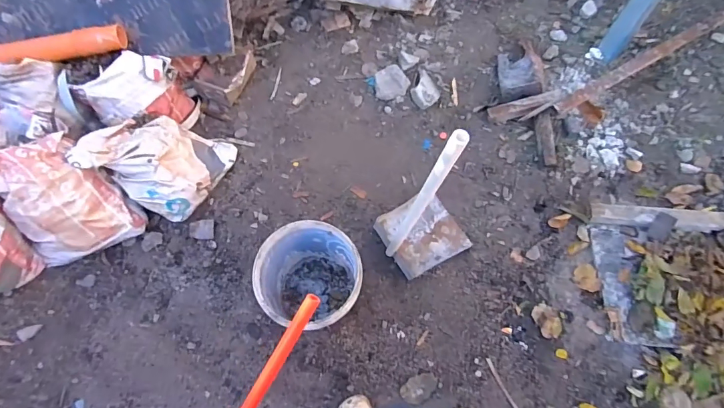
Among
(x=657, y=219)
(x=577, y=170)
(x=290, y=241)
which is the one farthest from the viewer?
(x=577, y=170)

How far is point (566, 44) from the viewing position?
1.878 metres

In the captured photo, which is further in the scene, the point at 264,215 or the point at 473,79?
the point at 473,79

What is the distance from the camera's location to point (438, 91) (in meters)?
1.737

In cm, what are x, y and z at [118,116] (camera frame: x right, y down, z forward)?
(-88.2, -31.8, 147.8)

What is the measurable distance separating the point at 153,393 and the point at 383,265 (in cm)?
86.6

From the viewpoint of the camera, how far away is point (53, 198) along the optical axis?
1331mm

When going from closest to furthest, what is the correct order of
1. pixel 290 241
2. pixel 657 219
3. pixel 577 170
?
pixel 290 241, pixel 657 219, pixel 577 170

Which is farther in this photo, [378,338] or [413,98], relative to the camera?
[413,98]

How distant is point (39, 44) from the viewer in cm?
138.8

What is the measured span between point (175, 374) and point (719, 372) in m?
1.786

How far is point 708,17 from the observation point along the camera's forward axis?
183.6cm

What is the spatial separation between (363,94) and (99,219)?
3.602 ft

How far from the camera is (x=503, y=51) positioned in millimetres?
1840

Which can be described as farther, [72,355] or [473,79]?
[473,79]

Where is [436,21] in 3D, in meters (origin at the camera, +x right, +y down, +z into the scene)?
(0.344, -0.841, 1.885)

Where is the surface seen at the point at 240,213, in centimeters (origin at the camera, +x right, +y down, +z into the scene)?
(-45.4, 3.6, 151.9)

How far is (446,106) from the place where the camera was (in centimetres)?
173.5

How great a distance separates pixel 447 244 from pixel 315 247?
48.1cm

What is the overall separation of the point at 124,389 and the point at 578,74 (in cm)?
218.5

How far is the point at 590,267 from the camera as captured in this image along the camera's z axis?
1.511 meters

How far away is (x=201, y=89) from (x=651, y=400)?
79.14 inches

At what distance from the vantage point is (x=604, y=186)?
1.651 meters
